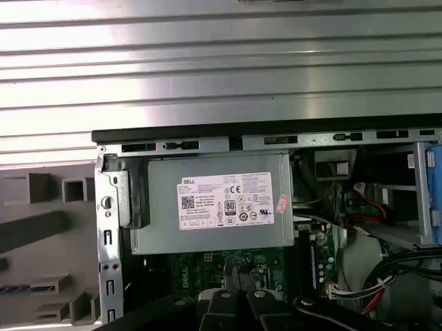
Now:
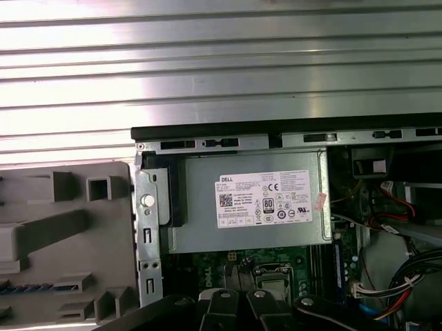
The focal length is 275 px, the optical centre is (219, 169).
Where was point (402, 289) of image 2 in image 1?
[375, 290]
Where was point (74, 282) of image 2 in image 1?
[51, 283]
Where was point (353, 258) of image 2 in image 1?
[330, 259]
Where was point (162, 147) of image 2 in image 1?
[123, 150]
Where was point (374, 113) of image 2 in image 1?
[352, 114]
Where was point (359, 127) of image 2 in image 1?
[320, 129]
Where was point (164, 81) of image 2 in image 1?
[143, 82]
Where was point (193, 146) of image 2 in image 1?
[153, 149]
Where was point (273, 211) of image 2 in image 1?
[234, 213]
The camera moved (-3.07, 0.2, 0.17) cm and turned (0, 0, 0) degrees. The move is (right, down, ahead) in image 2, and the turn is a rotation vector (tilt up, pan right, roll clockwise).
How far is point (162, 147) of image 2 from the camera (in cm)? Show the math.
In image 1: (123, 150)
Lens distortion: small
Corrected for the turn = (123, 150) rotated by (0, 0, 0) degrees = (123, 150)
Parallax in x = 123 - 162 = -39 px
Pixels from centre = 123 - 219 = -96 px
Depth = (focal length * move right - pixels from centre * move ahead) / parallax = (275 * (-3.07) - (-96) * 0.17) / (-39) = (-844.25 - (-16.32)) / (-39) = -827.93 / (-39) = 21.2 cm
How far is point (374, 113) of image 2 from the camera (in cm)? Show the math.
In image 1: (352, 114)
Lens distortion: small
Corrected for the turn = (352, 114) rotated by (0, 0, 0) degrees = (352, 114)
Parallax in x = 352 - 374 = -22 px
Pixels from centre = 352 - 219 = 133 px
Depth = (focal length * move right - pixels from centre * move ahead) / parallax = (275 * (-3.07) - 133 * 0.17) / (-22) = (-844.25 - 22.61) / (-22) = -866.86 / (-22) = 39.4 cm
